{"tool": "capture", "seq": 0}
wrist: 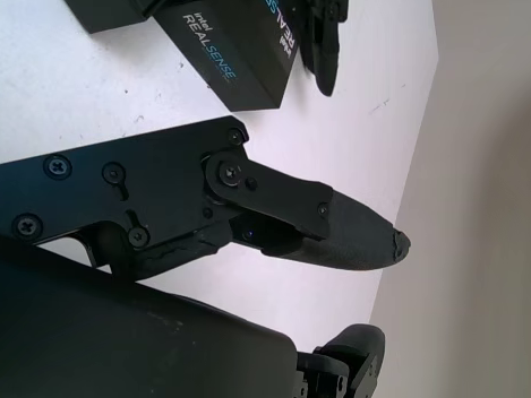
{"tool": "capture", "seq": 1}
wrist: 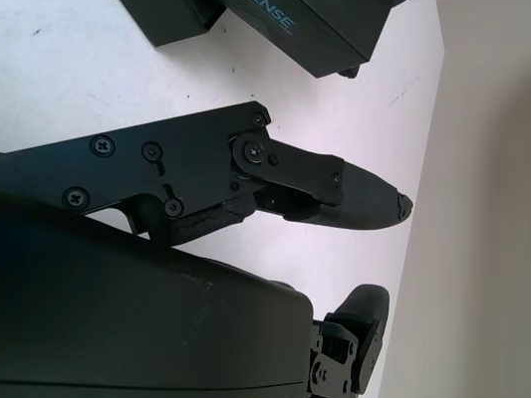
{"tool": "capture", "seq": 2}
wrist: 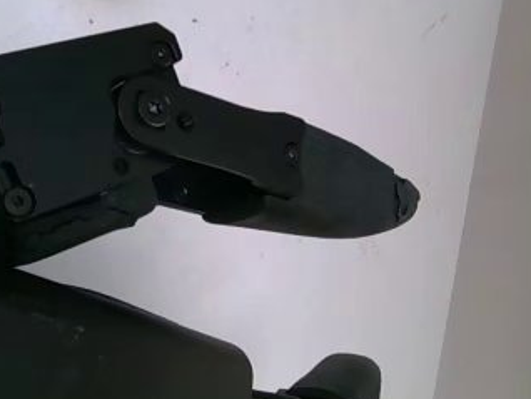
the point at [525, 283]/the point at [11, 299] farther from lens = point at [525, 283]
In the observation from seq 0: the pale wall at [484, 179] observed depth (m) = 0.885
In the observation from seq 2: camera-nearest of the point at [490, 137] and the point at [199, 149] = point at [199, 149]
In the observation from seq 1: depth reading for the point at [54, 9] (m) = 0.167
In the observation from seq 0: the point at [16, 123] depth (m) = 0.187
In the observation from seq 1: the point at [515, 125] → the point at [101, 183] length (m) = 0.999
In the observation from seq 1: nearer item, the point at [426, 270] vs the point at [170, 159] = point at [170, 159]
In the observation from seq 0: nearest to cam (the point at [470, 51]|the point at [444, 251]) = point at [444, 251]
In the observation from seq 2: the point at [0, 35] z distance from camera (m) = 0.193
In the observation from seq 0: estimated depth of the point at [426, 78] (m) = 0.813
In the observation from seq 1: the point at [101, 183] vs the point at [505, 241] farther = point at [505, 241]
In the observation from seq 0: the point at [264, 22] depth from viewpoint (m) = 0.285
